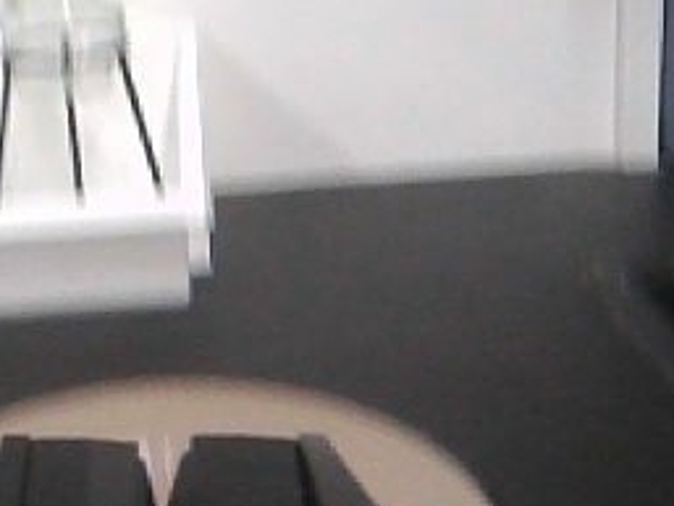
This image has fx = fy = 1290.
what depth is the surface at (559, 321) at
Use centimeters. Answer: It's 68.8 cm away.
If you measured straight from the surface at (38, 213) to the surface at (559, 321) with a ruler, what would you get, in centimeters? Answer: The distance is about 27.6 cm.
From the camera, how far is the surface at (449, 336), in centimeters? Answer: Roughly 67.4 cm from the viewpoint.
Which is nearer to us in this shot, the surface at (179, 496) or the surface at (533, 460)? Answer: That's the surface at (179, 496).
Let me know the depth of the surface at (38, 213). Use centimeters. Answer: The camera is 68.4 cm from the surface at (38, 213).
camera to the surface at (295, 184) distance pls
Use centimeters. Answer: 92.3 cm from the camera.
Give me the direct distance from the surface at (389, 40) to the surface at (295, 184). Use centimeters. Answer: 12.0 cm
